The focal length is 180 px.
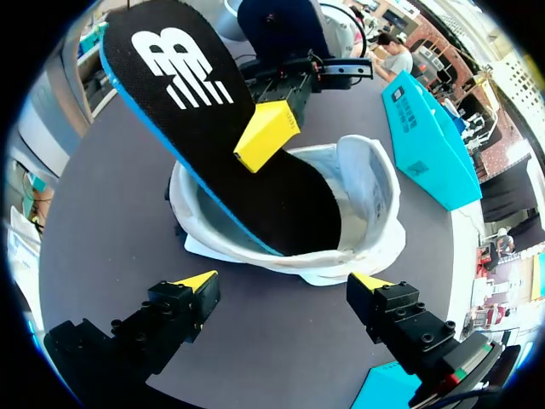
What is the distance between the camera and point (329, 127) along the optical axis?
30.6cm

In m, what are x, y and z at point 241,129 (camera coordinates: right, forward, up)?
(-0.023, 0.088, 0.043)

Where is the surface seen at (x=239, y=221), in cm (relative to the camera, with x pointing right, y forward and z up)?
(-2.5, 9.8, -0.6)

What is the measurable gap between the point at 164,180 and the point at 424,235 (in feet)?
1.622

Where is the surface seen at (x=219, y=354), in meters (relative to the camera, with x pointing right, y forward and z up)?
(-0.077, 0.149, -0.171)

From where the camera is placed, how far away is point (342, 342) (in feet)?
0.637

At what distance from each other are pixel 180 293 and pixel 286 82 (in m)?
0.136

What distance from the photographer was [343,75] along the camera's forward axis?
0.103 meters

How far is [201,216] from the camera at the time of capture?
0.349ft

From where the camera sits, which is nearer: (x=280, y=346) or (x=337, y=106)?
(x=280, y=346)

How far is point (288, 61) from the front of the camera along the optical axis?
10.2 cm

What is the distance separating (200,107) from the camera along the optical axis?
0.211 feet

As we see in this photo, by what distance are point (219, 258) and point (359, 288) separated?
0.469 feet

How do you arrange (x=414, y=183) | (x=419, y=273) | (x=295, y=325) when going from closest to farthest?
(x=295, y=325) < (x=419, y=273) < (x=414, y=183)

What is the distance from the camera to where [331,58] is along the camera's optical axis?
9.6 cm

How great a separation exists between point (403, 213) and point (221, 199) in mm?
346

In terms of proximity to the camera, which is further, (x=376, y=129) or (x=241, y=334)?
(x=376, y=129)

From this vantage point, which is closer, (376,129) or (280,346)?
(280,346)

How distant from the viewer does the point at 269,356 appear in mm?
165

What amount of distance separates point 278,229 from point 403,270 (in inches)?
11.02

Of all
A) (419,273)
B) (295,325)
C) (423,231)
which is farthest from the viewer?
(423,231)

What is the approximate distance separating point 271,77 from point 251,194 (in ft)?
0.307

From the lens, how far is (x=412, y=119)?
30.4 centimetres
